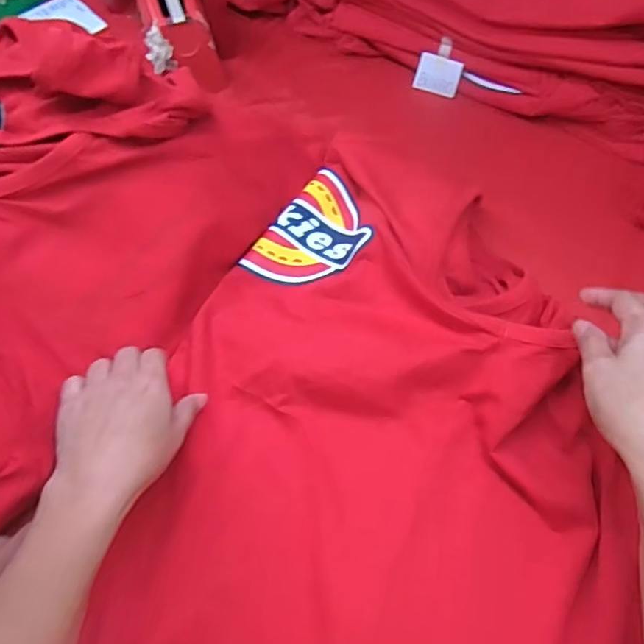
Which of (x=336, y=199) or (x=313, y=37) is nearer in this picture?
(x=336, y=199)

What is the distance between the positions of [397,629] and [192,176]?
402 mm

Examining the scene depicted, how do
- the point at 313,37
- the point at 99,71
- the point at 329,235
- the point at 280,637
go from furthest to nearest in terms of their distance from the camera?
the point at 313,37, the point at 329,235, the point at 99,71, the point at 280,637

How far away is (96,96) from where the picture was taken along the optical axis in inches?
18.19

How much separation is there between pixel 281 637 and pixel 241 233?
1.109 ft

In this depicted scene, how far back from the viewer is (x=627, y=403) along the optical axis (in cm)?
32.7

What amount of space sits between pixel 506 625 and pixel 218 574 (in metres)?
0.207

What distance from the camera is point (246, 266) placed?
541 millimetres

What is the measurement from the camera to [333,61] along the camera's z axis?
0.690 m

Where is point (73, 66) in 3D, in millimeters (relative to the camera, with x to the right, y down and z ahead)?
(-205, -211, 444)

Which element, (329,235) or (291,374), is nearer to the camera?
(291,374)

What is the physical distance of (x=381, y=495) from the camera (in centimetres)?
44.0

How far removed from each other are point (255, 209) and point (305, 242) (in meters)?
0.060

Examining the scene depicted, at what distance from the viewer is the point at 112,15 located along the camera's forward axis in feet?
2.488

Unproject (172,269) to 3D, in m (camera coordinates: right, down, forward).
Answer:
(-0.135, -0.049, 0.500)

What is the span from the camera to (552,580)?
0.404 metres

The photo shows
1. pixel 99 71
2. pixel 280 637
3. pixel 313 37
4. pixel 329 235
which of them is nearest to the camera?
pixel 280 637

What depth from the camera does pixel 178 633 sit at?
39.6 cm

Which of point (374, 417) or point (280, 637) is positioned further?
point (374, 417)

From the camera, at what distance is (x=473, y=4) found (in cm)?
60.2

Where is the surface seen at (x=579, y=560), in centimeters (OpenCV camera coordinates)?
(18.6, 17.1, 40.6)

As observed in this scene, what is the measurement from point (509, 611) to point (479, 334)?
202 mm

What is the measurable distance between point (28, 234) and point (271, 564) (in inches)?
13.10
